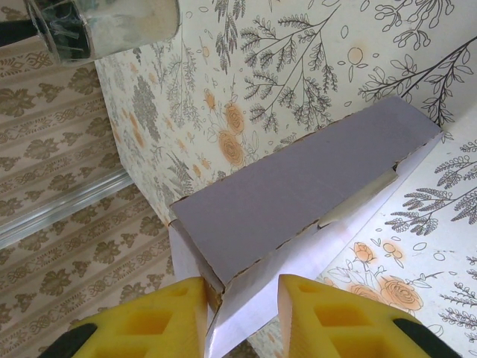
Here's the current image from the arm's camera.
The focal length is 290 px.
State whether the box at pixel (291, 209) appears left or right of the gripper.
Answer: Right.
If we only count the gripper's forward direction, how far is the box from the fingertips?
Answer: 0.5in.
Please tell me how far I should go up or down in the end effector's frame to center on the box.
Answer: Up 0.9in.
